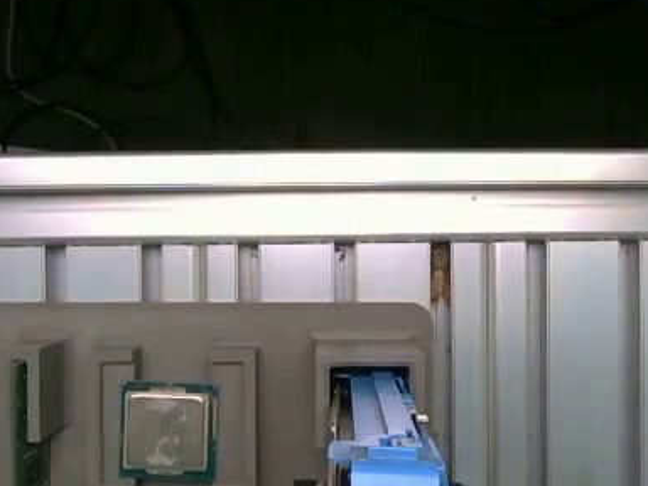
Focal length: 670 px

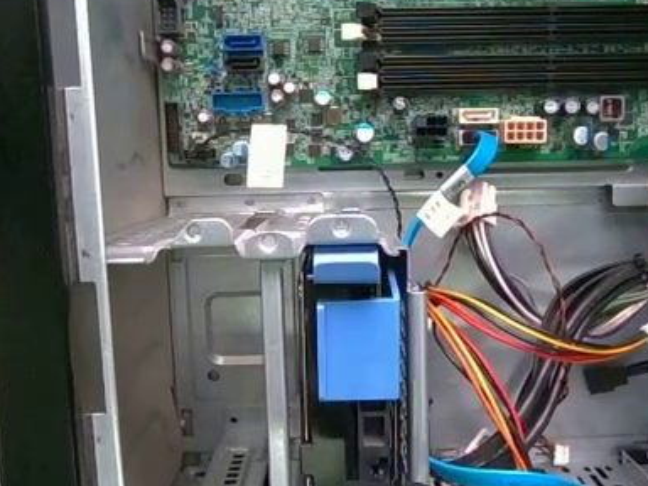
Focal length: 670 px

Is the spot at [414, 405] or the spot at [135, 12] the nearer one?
Comparing the spot at [414, 405] with the spot at [135, 12], the nearer to the camera is the spot at [414, 405].

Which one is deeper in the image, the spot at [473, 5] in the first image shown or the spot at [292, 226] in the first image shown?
Depth comparison of the spot at [292, 226] in the first image shown and the spot at [473, 5] in the first image shown: the farther is the spot at [473, 5] in the first image shown.

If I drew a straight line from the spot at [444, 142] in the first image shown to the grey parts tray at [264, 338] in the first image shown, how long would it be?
The distance of the spot at [444, 142] in the first image shown from the grey parts tray at [264, 338] in the first image shown is about 882 mm.

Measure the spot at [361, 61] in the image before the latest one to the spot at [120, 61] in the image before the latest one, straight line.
Going straight from the spot at [361, 61] in the image before the latest one to the spot at [120, 61] in the image before the latest one covers 398 mm.

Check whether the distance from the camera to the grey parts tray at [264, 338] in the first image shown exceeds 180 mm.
Yes.

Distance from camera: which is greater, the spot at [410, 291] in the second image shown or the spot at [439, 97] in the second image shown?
As for the spot at [410, 291] in the second image shown and the spot at [439, 97] in the second image shown, the farther away is the spot at [439, 97] in the second image shown.

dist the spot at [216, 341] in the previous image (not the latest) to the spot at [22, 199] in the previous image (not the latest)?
The spot at [216, 341] in the previous image (not the latest) and the spot at [22, 199] in the previous image (not the latest) sit about 101 mm from each other.

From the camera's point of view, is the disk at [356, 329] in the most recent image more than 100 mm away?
Yes.

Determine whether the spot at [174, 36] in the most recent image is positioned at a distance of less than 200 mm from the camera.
No.

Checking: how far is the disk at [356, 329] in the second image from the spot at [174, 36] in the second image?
The real-world distance between the disk at [356, 329] in the second image and the spot at [174, 36] in the second image is approximately 179 mm.

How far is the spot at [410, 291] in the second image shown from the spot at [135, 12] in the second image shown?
The distance of the spot at [410, 291] in the second image shown from the spot at [135, 12] in the second image shown is about 172 mm.

